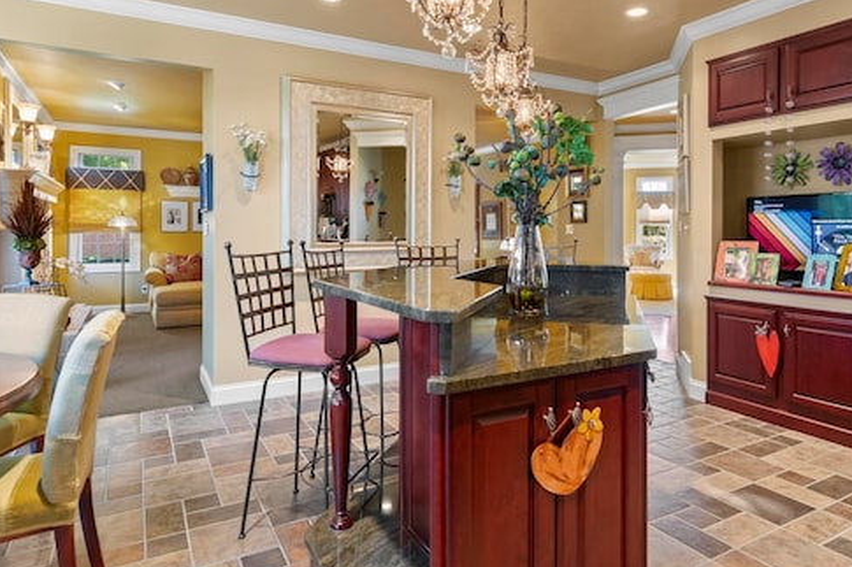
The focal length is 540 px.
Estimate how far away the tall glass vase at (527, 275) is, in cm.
212.3
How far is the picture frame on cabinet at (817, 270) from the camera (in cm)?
354.9
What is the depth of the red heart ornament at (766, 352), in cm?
362.6
